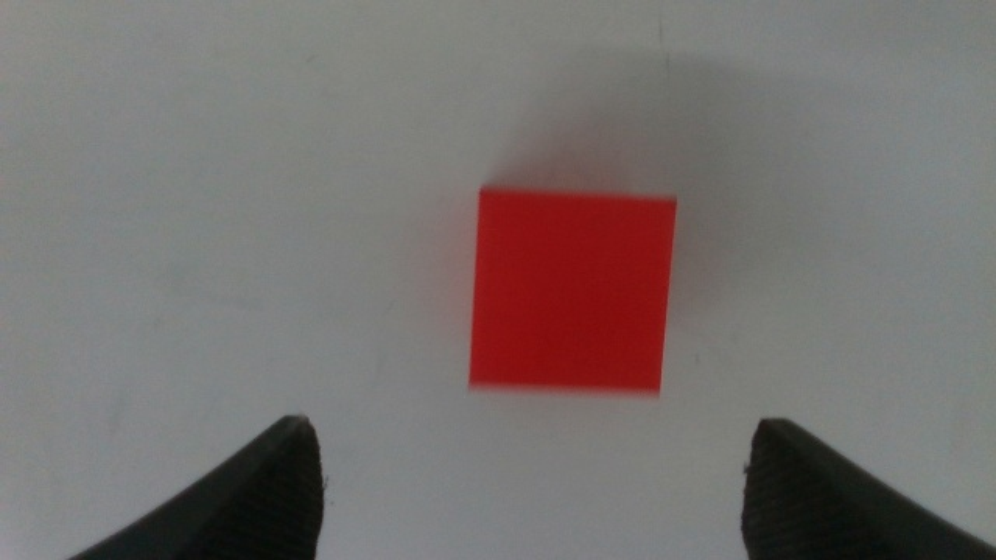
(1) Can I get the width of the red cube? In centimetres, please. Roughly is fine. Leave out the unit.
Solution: 5
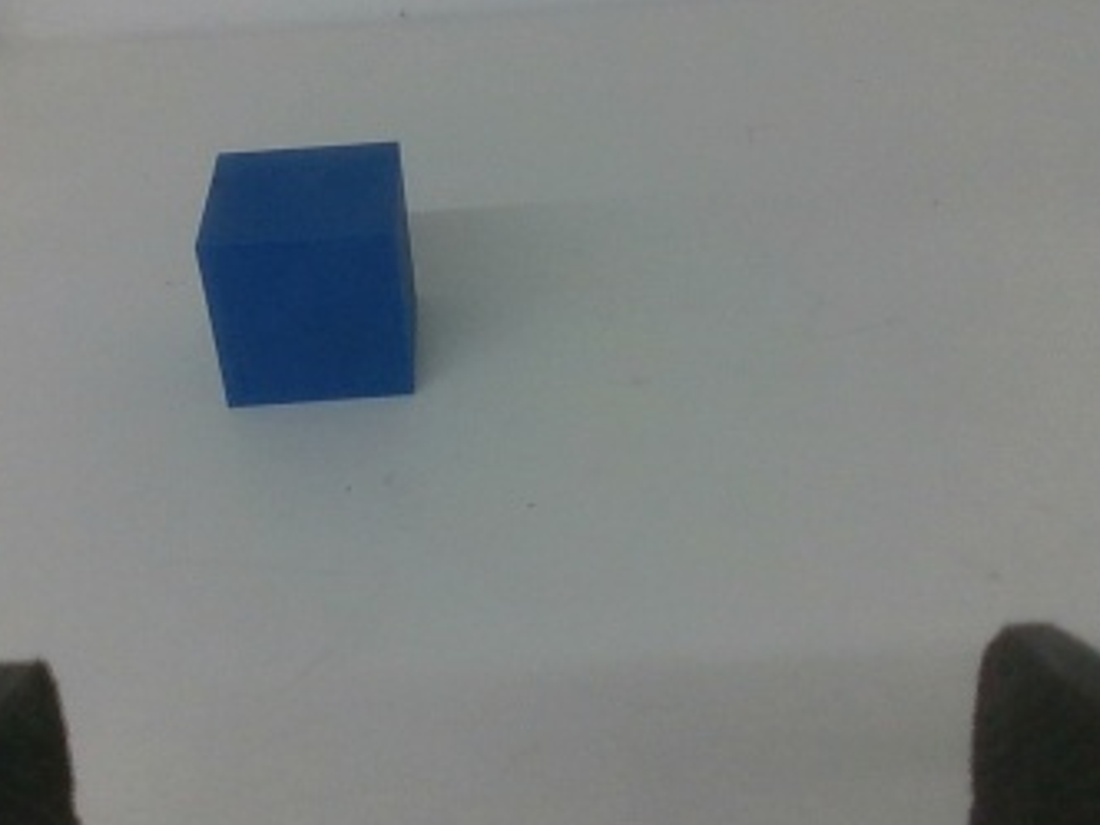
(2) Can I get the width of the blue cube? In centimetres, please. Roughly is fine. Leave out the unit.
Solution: 5
